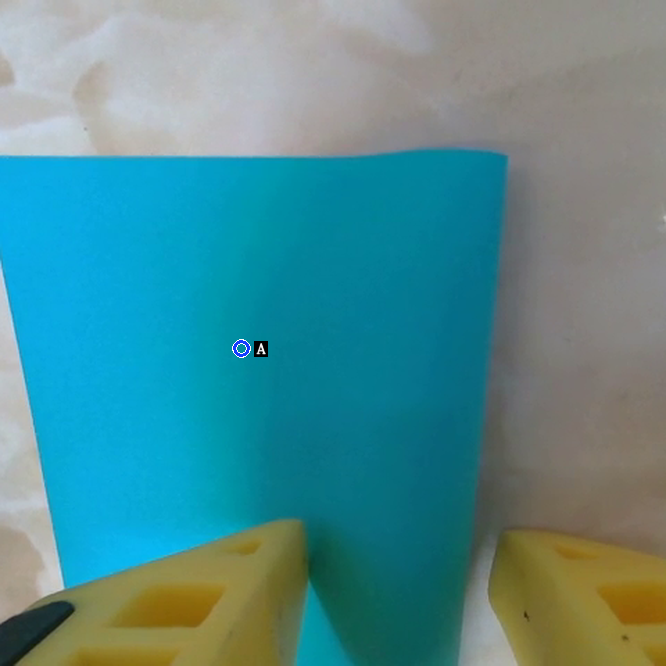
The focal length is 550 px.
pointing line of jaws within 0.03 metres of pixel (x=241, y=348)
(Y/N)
N
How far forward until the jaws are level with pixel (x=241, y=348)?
0.012 metres
